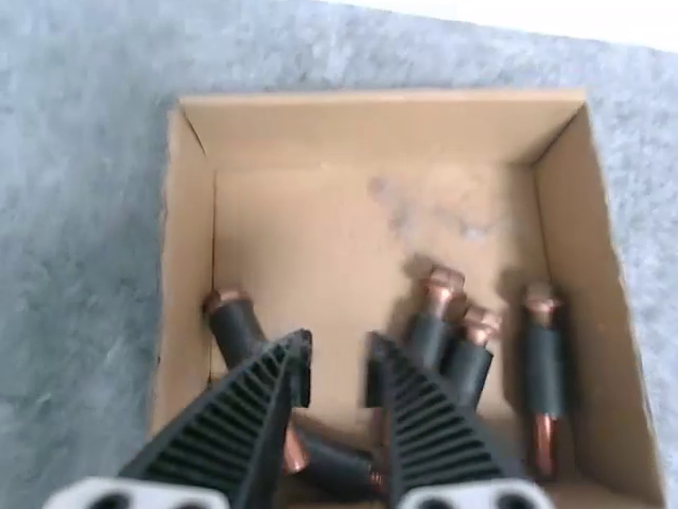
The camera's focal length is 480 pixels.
Guess how far the spot at pixel (77,390) is from the lens.
[A] 20 centimeters
[B] 10 centimeters
[C] 5 centimeters

[A] 20 centimeters

Straight-line distance, the spot at pixel (303,377) to the spot at pixel (549,187)?
[A] 16 centimeters
[B] 8 centimeters

[A] 16 centimeters

Which sits in front relative to the camera, the spot at pixel (558,363) or the spot at pixel (303,377)?
[A] the spot at pixel (303,377)
[B] the spot at pixel (558,363)

[A] the spot at pixel (303,377)

Tell me the distance from the viewpoint to the spot at pixel (457,252).
[A] 3 centimeters
[B] 22 centimeters
[C] 11 centimeters
[D] 5 centimeters

[B] 22 centimeters

What's the distance to the spot at pixel (402,489) from the camera position?
[A] 1 centimeter
[B] 8 centimeters
[C] 4 centimeters
[D] 2 centimeters

[B] 8 centimeters

What distance separates the spot at pixel (191,179) from the camera?
[A] 9 centimeters
[B] 4 centimeters
[C] 20 centimeters

[C] 20 centimeters

